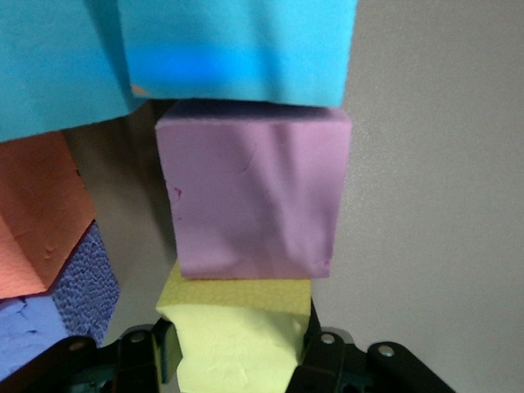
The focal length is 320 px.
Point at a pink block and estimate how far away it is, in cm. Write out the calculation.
Location: (255, 169)
Edges: (168, 188), (342, 193)
Size in pixels = sqrt((342 - 168)^2 + (193 - 188)^2) = 174 px
True size: about 5.8 cm
Distance from the camera = focal length * true size / size in pixels = 320 * 5.8 / 174 = 10.7 cm
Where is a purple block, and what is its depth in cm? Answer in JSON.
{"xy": [77, 307], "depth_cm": 15.4}
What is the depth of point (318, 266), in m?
0.125
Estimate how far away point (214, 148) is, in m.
0.098
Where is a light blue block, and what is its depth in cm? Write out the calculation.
Location: (275, 51)
Edges: (126, 53), (349, 53)
Size in pixels = 349 - 126 = 223 px
True size: about 6.0 cm
Distance from the camera = focal length * true size / size in pixels = 320 * 6.0 / 223 = 8.6 cm
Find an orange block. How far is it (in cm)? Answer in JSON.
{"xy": [46, 206], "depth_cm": 13.5}
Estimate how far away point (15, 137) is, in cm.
9.7
